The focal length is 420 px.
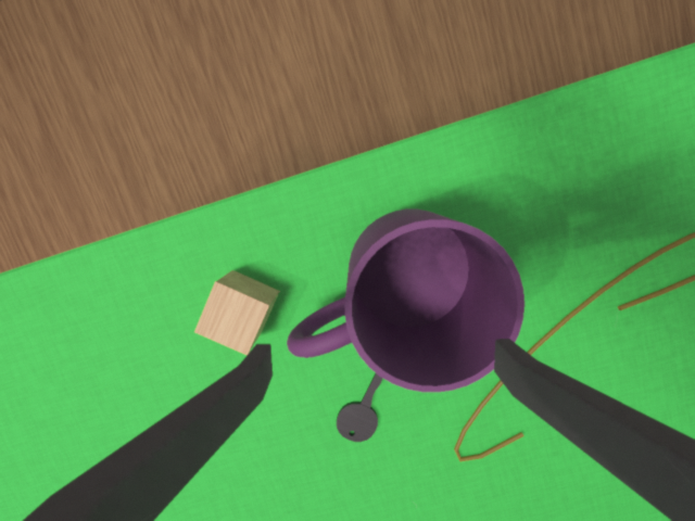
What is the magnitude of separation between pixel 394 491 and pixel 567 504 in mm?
117

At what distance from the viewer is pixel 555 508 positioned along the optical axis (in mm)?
282

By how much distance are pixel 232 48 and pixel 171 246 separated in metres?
1.056

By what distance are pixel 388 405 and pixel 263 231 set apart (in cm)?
13.8

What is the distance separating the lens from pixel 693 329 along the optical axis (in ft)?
0.845

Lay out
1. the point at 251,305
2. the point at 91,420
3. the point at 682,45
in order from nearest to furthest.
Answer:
1. the point at 251,305
2. the point at 91,420
3. the point at 682,45

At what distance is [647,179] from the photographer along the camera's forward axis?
243mm

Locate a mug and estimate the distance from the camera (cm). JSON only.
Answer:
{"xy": [421, 303], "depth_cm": 25.4}

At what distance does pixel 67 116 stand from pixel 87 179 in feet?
0.581

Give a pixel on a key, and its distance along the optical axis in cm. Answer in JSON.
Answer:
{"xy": [359, 416], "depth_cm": 26.9}

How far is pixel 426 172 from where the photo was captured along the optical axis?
24.5 centimetres

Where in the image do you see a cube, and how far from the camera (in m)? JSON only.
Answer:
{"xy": [237, 312], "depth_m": 0.229}

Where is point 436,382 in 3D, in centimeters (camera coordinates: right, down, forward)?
(3.9, 5.4, 18.4)

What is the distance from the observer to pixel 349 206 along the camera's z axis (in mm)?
249

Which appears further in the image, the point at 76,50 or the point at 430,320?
the point at 76,50

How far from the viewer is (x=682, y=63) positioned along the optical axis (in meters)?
0.231

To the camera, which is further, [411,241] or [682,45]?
[682,45]

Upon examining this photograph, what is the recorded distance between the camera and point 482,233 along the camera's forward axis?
169mm

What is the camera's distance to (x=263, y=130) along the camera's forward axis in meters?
1.161

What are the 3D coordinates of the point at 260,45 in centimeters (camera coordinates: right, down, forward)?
(-23.6, -58.2, 112.1)
